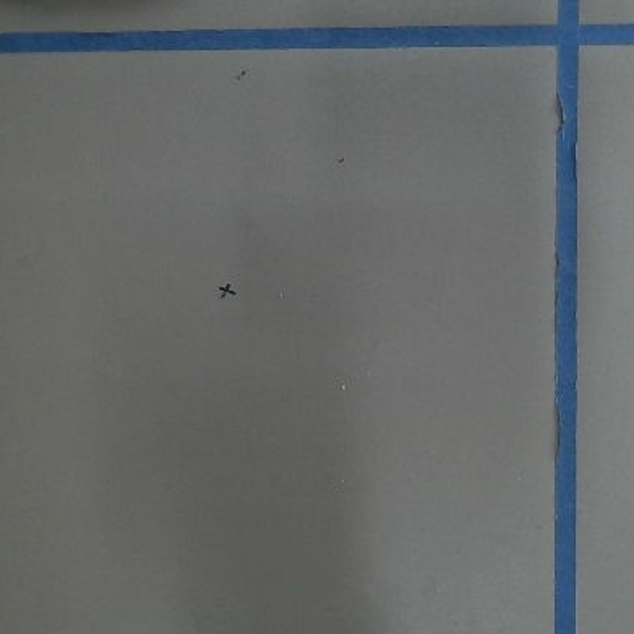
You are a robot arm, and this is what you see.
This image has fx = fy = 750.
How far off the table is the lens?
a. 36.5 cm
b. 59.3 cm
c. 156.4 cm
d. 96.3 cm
a
